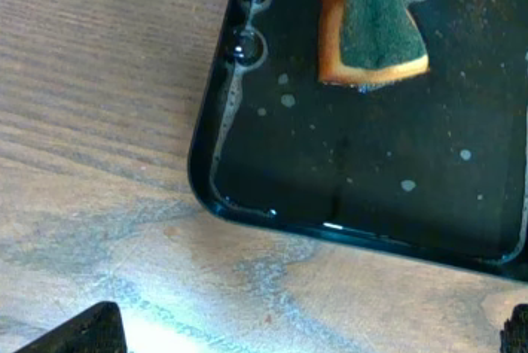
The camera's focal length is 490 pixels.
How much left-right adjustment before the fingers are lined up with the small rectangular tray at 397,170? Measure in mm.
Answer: 44 mm right
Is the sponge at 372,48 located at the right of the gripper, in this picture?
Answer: Yep
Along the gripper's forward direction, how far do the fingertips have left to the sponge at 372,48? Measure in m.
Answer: About 0.166 m
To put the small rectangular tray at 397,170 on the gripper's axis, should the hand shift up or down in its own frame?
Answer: Down
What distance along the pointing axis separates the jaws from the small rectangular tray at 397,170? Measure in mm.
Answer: About 156 mm
